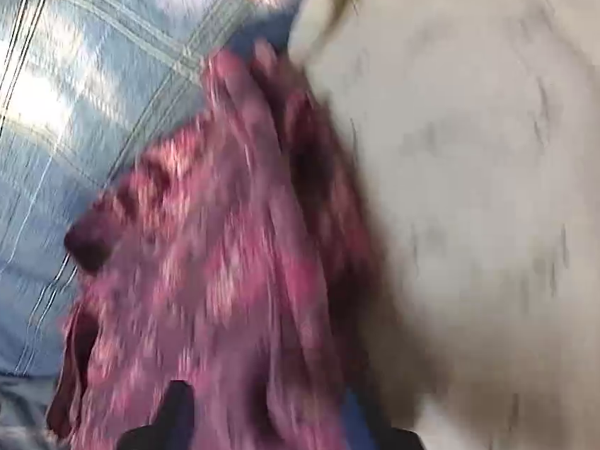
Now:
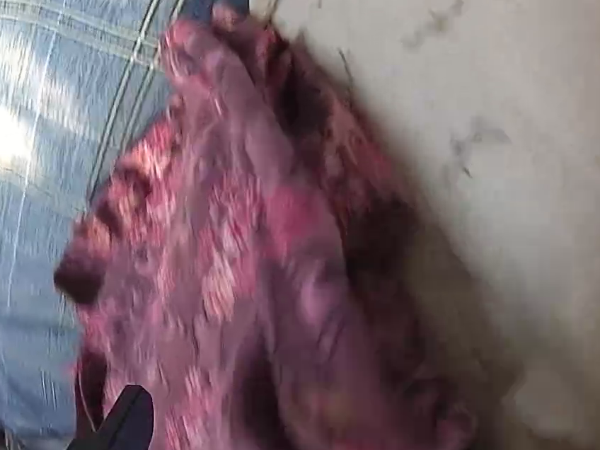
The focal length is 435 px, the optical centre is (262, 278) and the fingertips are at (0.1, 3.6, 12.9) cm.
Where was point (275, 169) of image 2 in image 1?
[291, 235]
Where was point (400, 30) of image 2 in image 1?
[402, 128]
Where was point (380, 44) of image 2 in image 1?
[384, 134]
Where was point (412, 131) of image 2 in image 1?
[390, 213]
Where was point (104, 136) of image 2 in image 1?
[136, 128]
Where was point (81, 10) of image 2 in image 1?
[138, 13]
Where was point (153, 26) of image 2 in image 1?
[198, 43]
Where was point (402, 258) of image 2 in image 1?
[358, 307]
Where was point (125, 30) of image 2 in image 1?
[174, 41]
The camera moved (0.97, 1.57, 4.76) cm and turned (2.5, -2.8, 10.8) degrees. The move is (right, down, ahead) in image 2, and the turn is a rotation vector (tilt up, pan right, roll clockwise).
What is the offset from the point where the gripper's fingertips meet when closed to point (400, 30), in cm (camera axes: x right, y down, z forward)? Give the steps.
Same point in image 1: (402, 128)
Lens distortion: too large to triangulate
Depth by eye ≈ 12.0 cm
Right of the camera ≈ 4.5 cm
Down from the camera ≈ -8.1 cm
Offset = (right, down, depth) - fingertips = (4.5, -8.1, 12.0) - (0.1, 3.6, 12.9) = (4.4, -11.7, -0.9) cm
Between the fingers? no
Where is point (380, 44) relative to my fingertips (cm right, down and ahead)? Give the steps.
Same point in image 1: (384, 134)
Lens distortion: too large to triangulate
Depth by eye ≈ 12.9 cm
Right of the camera ≈ 4.0 cm
Down from the camera ≈ -7.9 cm
Offset = (right, down, depth) - fingertips = (4.0, -7.9, 12.9) - (0.1, 3.6, 12.9) = (3.9, -11.5, 0.0) cm
Between the fingers? no
